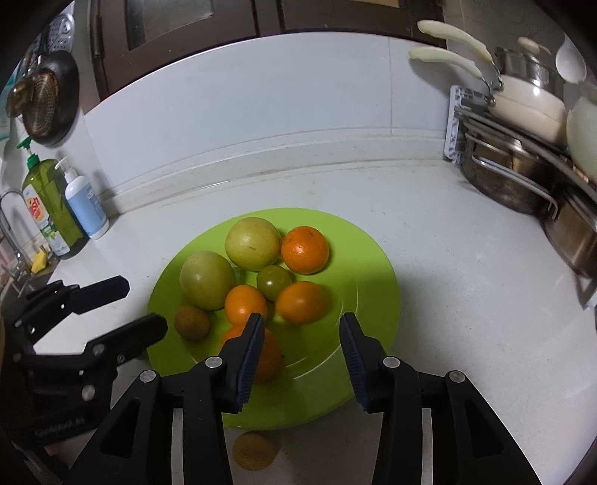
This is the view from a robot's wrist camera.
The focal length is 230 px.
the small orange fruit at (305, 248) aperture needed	3.8cm
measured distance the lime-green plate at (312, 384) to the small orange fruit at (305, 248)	10.2cm
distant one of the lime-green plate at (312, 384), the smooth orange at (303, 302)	the smooth orange
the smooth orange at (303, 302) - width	4.0cm
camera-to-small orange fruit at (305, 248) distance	18.2cm
